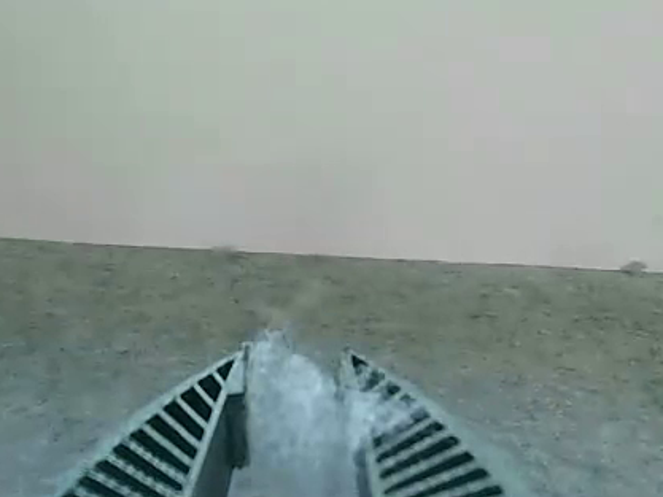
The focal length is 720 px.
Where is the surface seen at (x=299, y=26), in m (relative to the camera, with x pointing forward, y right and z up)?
(0.412, -0.018, 0.127)

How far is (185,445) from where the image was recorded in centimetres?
11.0

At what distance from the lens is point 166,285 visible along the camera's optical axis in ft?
1.42

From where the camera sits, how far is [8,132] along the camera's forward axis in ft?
1.41

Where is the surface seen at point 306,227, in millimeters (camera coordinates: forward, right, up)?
(466, -17, 13)

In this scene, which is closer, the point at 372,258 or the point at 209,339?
the point at 209,339

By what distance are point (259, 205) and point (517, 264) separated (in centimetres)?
17.3

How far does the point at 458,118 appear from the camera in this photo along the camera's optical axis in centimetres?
44.0

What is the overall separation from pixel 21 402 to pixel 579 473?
251mm

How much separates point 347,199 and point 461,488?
1.203 ft

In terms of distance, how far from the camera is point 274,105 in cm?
43.0

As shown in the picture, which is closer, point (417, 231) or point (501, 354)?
point (501, 354)

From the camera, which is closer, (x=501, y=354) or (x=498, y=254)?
(x=501, y=354)

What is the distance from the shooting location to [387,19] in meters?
0.41

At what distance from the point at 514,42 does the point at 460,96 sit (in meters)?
0.04

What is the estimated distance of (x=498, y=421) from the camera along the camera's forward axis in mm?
341

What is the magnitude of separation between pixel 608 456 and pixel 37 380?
0.873 ft

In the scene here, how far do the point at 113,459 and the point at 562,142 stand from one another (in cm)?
39.9

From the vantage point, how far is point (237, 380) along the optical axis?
0.13m

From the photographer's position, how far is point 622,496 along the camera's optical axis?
1.002 feet

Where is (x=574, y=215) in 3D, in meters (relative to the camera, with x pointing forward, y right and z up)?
(0.470, 0.153, 0.021)
